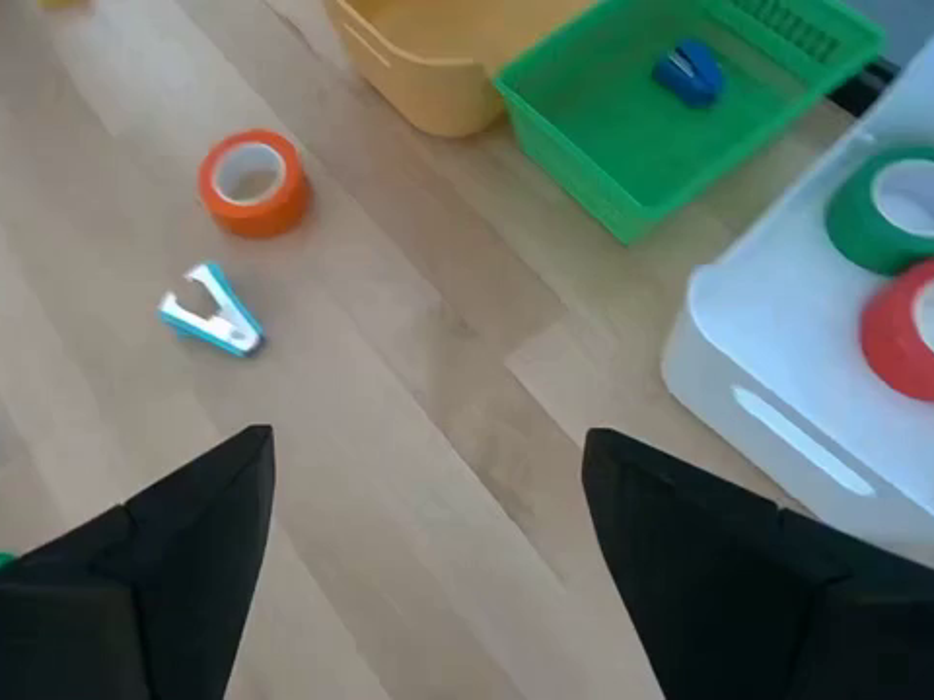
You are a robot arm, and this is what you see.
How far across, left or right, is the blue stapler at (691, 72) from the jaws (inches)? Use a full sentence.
The arm's lateral step to align the jaws with the blue stapler at (691, 72) is 6.4 inches right.
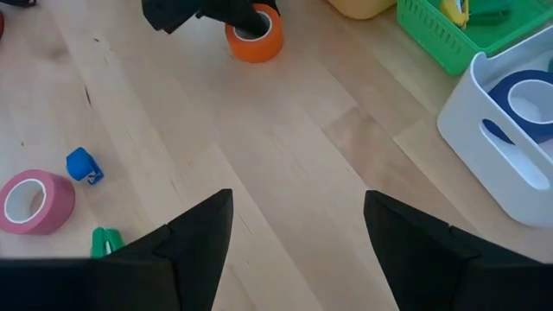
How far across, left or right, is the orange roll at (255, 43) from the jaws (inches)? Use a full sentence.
The arm's lateral step to align the jaws with the orange roll at (255, 43) is 1.2 inches left.
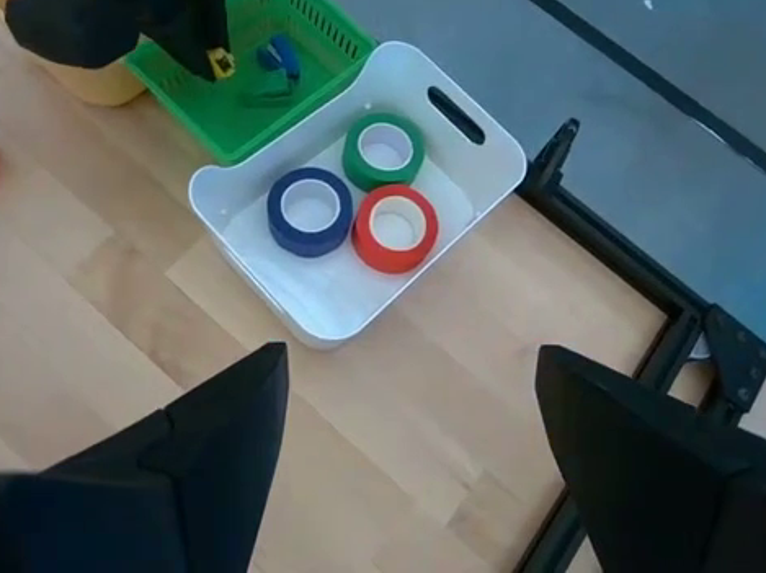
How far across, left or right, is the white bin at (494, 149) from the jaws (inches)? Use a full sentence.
The arm's lateral step to align the jaws with the white bin at (494, 149) is 3.1 inches right.
